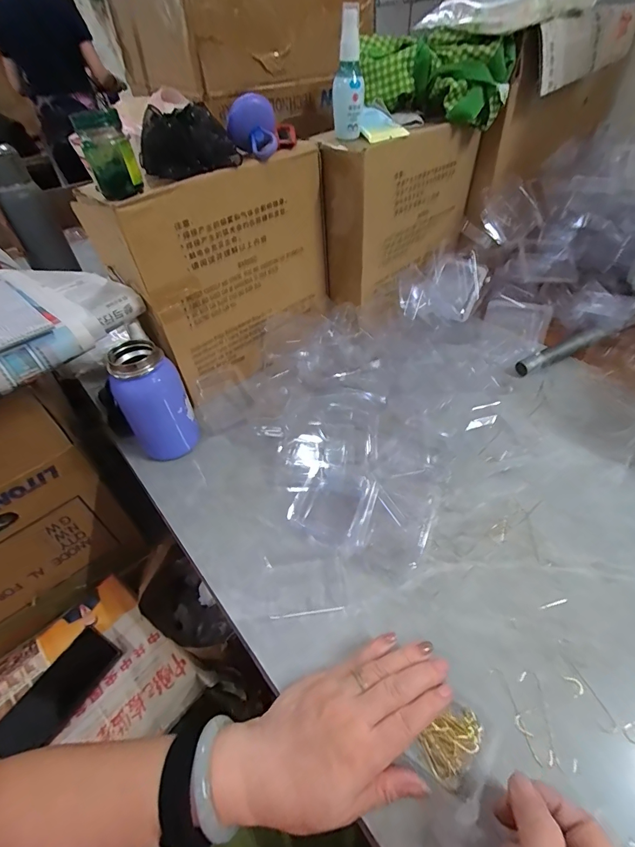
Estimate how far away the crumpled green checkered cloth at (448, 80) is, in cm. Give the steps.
Edges: (360, 66), (510, 81)
True span ≈ 21.1 cm
Apparent span = √((510 - 360)² + (81 - 66)²) = 151 px
Focal length ≈ 380 px
Depth = focal length · true span / apparent span = 380 · 21.1 / 151 = 53.1 cm
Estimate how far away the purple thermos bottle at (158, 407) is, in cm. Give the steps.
Edges: (124, 342), (181, 457)
True span ≈ 15.4 cm
Apparent span = √((181 - 124)² + (457 - 342)²) = 128 px
Depth = focal length · true span / apparent span = 380 · 15.4 / 128 = 45.7 cm
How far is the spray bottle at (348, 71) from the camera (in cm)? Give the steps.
Edges: (348, 2), (348, 141)
True span ≈ 16.7 cm
Apparent span = 141 - 2 = 139 px
Depth = focal length · true span / apparent span = 380 · 16.7 / 139 = 45.7 cm
